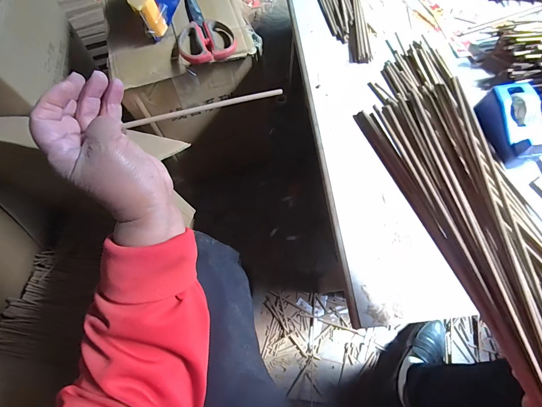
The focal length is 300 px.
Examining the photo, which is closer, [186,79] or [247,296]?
[247,296]

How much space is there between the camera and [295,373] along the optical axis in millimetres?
699

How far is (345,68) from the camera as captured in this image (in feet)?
1.522

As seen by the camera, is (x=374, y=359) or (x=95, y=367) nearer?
(x=95, y=367)

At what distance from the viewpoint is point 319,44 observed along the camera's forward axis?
48.1 centimetres

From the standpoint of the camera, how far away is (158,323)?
0.242 metres

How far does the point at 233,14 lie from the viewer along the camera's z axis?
0.558 meters

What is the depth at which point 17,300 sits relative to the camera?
2.176ft

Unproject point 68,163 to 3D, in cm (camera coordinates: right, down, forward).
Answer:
(-14.6, -2.9, 21.5)

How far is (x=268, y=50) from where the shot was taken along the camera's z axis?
3.602 ft

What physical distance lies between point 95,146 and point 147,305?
12.9cm

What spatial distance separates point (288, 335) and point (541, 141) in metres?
0.605

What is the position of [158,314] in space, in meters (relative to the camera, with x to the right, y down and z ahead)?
(-0.091, 0.090, 0.244)

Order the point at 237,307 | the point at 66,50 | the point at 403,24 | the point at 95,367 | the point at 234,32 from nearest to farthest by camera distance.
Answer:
the point at 95,367
the point at 237,307
the point at 403,24
the point at 234,32
the point at 66,50

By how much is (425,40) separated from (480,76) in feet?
0.324

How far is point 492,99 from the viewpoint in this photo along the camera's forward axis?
1.285ft

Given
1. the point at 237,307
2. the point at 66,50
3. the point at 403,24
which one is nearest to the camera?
the point at 237,307

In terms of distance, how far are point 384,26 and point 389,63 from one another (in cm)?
8.5

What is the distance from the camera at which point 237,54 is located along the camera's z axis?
1.719 ft

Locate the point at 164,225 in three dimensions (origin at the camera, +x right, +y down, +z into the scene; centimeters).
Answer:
(-8.8, 1.8, 24.9)

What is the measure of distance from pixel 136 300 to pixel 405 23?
559 millimetres

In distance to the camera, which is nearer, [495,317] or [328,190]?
[495,317]

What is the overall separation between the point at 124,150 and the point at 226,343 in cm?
23.3
